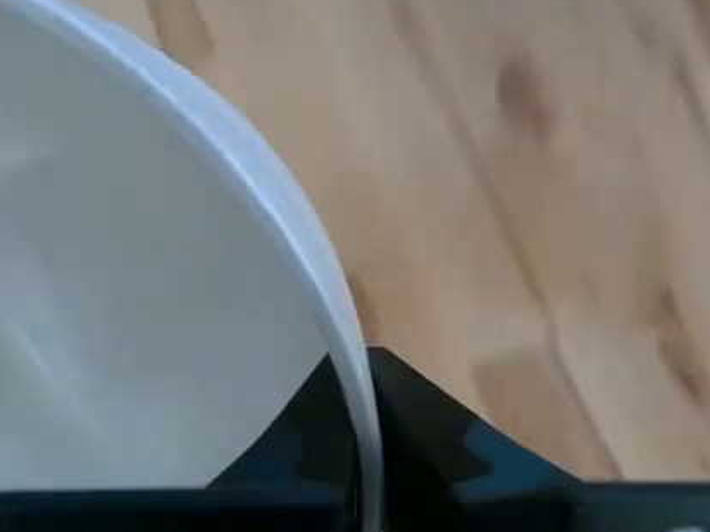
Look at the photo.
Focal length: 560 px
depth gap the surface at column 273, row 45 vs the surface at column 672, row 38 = 5cm.
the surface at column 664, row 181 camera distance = 24cm.
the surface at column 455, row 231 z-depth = 27cm.
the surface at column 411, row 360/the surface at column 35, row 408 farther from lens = The surface at column 411, row 360.
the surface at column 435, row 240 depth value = 27cm.
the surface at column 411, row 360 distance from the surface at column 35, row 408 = 18cm.
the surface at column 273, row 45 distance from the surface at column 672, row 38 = 17cm.
